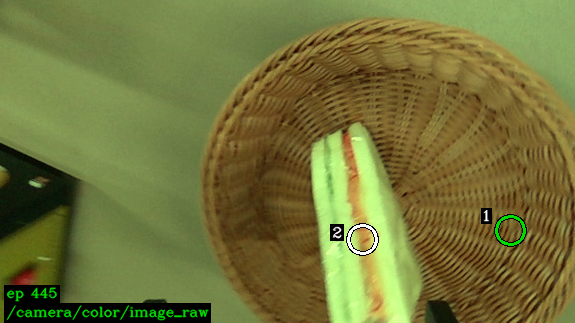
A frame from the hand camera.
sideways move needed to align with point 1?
Right by 15.7 centimetres
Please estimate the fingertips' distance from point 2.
Approximately 13.1 centimetres
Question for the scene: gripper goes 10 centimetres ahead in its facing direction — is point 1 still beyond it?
Yep
